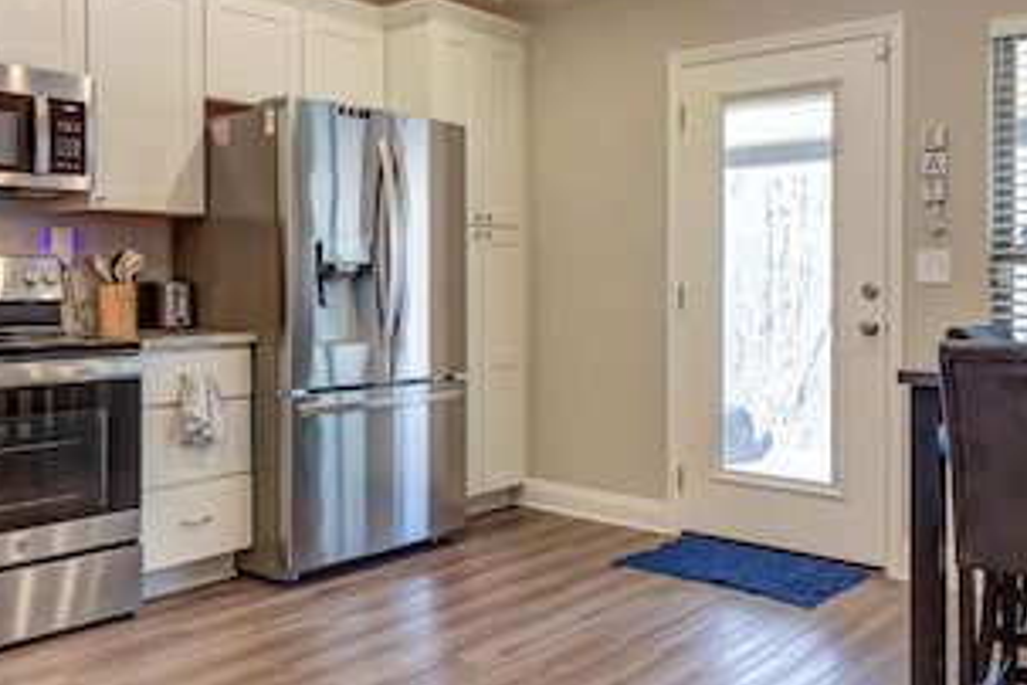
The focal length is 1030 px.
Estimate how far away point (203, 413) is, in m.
3.575
